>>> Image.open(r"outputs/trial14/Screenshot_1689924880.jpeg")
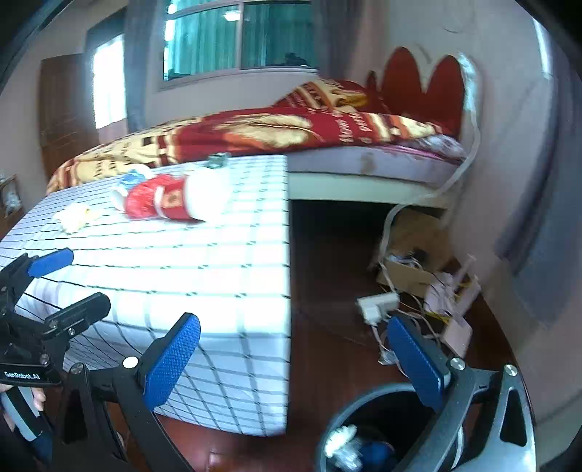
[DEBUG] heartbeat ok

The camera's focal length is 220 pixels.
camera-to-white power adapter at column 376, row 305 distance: 64.5 centimeters.
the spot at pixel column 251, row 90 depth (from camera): 163.3 centimeters.
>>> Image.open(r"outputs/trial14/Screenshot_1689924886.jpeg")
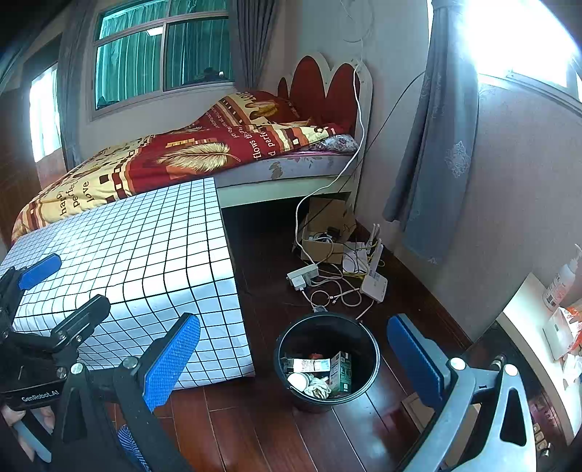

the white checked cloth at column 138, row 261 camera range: 38.3 centimeters.
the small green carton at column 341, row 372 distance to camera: 50.2 centimeters.
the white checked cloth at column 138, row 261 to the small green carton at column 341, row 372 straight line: 54.4 centimeters.
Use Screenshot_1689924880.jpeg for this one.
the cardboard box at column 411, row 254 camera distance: 87.0 centimeters.
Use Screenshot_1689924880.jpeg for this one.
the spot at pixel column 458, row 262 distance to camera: 77.0 centimeters.
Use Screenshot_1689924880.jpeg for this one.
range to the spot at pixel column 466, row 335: 54.2 centimeters.
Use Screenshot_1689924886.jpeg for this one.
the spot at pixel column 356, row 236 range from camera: 122.0 centimeters.
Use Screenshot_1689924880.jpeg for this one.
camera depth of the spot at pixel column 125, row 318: 16.6 centimeters.
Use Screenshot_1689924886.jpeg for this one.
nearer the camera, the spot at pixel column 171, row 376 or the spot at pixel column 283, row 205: The spot at pixel column 171, row 376.
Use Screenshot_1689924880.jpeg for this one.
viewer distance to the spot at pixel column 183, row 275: 20.1 centimeters.
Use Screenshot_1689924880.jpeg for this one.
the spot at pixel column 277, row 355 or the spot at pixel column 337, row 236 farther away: The spot at pixel column 337, row 236.
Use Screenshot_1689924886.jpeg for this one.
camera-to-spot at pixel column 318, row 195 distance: 116.6 centimeters.
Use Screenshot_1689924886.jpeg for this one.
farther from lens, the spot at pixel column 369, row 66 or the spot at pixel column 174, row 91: The spot at pixel column 174, row 91.
